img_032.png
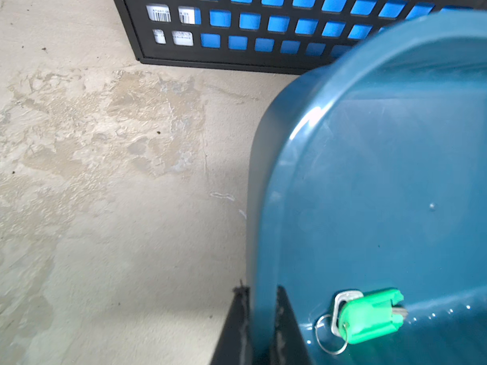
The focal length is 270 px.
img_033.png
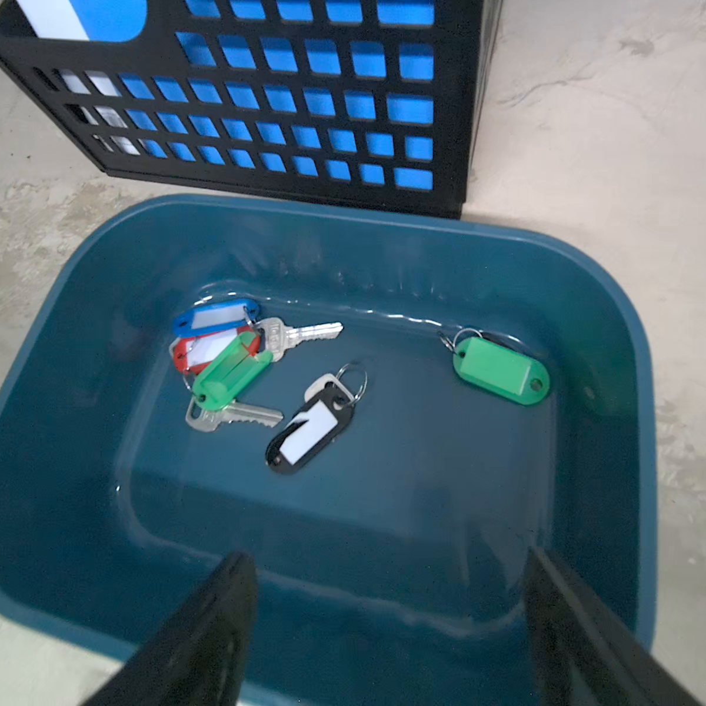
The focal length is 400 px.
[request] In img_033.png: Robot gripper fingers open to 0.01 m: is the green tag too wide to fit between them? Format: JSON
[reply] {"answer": true}
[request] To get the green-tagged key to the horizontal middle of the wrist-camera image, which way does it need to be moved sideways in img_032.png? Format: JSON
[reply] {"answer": "left"}
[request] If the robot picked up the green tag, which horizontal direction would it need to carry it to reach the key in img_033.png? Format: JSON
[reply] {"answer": "left"}
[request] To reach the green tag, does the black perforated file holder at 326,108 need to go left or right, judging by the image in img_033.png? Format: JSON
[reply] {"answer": "right"}
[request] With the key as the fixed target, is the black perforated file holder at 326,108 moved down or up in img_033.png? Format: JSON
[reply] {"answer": "down"}
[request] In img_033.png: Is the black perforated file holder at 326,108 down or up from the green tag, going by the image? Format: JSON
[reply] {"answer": "up"}
